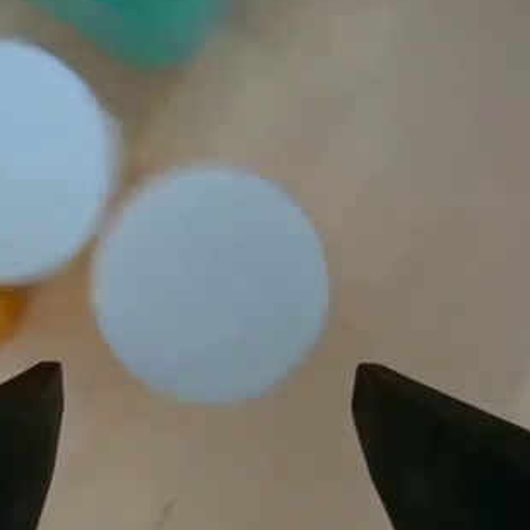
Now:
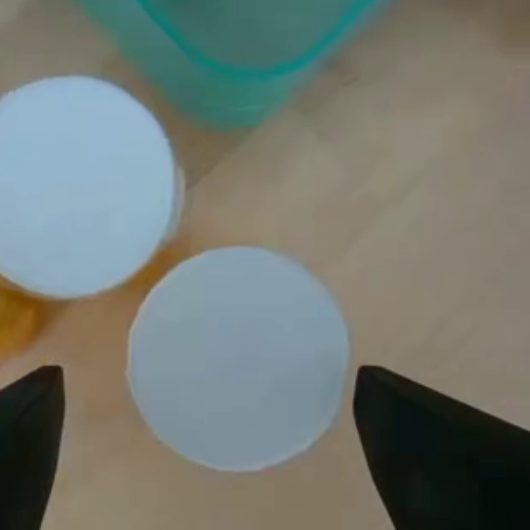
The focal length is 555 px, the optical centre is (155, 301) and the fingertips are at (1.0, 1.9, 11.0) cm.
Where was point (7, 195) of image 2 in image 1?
out of view
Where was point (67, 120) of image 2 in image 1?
out of view
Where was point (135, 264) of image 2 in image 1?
[86, 229]
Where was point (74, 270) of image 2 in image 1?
[22, 251]
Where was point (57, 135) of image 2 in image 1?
out of view
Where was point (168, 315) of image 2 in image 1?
[134, 258]
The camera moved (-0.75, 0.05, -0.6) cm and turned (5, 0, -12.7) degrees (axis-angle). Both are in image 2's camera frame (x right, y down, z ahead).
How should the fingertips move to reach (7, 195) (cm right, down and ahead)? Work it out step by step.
In image 1: out of view, so can't triangulate
Depth by eye: about 11.4 cm
Right of the camera = (x - centre x) * depth / focal length = (7 - 155) * 11.4 / 555 = -3.0 cm
Down from the camera = (y - centre y) * depth / focal length = (195 - 301) * 11.4 / 555 = -2.2 cm
From the fingertips = (right, down, depth) - fingertips = (-3.0, -2.2, 11.4) - (1.0, 1.9, 11.0) = (-4.0, -4.1, 0.4) cm
Between the fingers? no
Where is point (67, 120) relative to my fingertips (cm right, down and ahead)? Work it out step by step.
In image 1: out of view, so can't triangulate
Depth by eye: about 11.4 cm
Right of the camera = (x - centre x) * depth / focal length = (67 - 155) * 11.4 / 555 = -1.8 cm
Down from the camera = (y - centre y) * depth / focal length = (120 - 301) * 11.4 / 555 = -3.7 cm
From the fingertips = (right, down, depth) - fingertips = (-1.8, -3.7, 11.4) - (1.0, 1.9, 11.0) = (-2.8, -5.6, 0.4) cm
Between the fingers? no
